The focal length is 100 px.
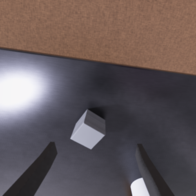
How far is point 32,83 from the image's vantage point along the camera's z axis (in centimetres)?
16.7

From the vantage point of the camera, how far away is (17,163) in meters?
0.25

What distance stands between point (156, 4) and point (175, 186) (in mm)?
859

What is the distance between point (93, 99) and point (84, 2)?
0.70 metres

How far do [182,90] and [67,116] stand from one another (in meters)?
0.20

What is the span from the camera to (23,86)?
17.0 centimetres

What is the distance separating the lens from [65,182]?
0.28 m

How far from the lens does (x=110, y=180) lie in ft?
0.87

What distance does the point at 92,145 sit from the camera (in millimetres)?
163

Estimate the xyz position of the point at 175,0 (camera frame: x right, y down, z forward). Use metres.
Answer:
(0.451, -0.565, 0.565)

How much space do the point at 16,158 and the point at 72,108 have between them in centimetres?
19.4

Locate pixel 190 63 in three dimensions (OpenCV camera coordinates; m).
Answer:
(0.669, -0.248, 0.693)

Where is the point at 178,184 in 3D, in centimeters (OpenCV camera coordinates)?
(22.0, 23.4, 26.4)

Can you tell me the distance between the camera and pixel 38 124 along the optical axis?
201mm

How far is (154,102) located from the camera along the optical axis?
0.17 meters

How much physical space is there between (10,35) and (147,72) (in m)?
0.91

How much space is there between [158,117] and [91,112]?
0.12m

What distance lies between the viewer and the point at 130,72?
6.00 inches
